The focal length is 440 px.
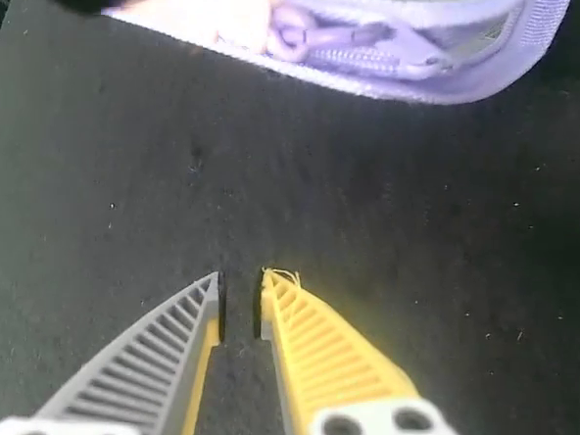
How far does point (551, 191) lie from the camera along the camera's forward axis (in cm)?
17.5

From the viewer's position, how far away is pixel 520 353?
174 mm

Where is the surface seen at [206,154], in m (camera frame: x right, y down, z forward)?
(-0.051, -0.038, 0.267)

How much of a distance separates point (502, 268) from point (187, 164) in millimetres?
183

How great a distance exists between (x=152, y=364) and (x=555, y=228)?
6.08 inches

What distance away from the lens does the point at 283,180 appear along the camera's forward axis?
23.7 cm

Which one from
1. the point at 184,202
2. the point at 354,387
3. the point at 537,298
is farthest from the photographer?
the point at 184,202

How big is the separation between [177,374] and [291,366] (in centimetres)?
2.4

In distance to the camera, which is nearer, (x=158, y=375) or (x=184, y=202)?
(x=158, y=375)

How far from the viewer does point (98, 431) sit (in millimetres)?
68

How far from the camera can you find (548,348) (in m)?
0.170

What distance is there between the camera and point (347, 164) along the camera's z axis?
22.0 cm

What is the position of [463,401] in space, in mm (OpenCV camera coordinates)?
(69, 73, 182)

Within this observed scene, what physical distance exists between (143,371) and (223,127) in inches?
7.63

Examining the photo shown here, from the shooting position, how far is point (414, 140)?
20.4cm

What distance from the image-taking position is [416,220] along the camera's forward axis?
0.654 feet

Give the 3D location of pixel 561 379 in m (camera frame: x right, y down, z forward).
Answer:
(0.099, 0.059, 0.167)

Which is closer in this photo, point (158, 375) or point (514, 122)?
point (158, 375)

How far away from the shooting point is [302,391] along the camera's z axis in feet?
0.290

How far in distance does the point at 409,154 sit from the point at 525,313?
80mm

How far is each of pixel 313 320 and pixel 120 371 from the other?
0.154 ft

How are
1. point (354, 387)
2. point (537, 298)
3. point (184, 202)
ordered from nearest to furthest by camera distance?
point (354, 387)
point (537, 298)
point (184, 202)

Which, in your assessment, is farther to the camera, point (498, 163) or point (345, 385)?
point (498, 163)
